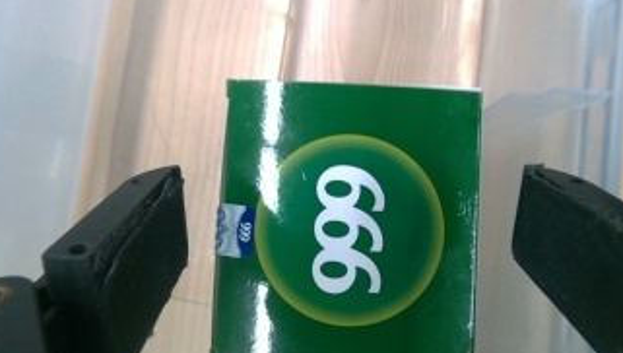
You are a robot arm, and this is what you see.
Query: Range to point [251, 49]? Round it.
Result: About 0.22 m
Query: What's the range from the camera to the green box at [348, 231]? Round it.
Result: About 0.12 m
